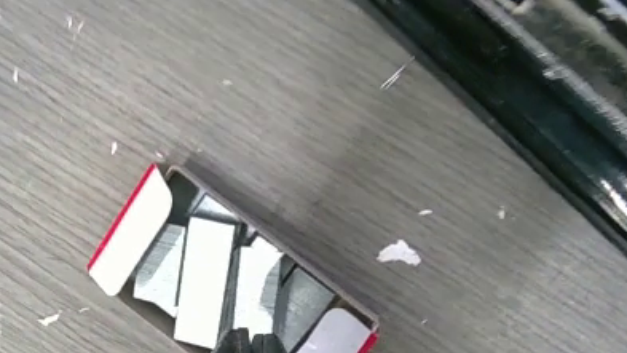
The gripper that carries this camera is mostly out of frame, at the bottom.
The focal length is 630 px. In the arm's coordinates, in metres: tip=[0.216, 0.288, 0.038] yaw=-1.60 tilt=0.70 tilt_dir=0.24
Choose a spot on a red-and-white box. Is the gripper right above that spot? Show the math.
Red-and-white box: pixel (340, 336)
Where the gripper would land: (266, 324)
Error right in the image ≈ 0.020 m
Error up in the image ≈ -0.002 m
Image right, in the arm's axes = (cos(yaw), sin(yaw)) = (cos(-1.60), sin(-1.60)) = (-0.029, -1.000)
Image up, in the arm's axes = (-sin(yaw), cos(yaw)) = (1.000, -0.029)
Move = error right × image right + error up × image up = 0.020 × (-0.029, -1.000) + (-0.002) × (1.000, -0.029) = (-0.003, -0.020) m
New position = tip + move = (0.216, 0.288) + (-0.003, -0.020) = (0.213, 0.268) m
Length of the move = √((-0.003)² + (-0.020)²) = 0.02022 m
Lined up (within 0.02 m)? 0.02022 ≥ 0.02, so no
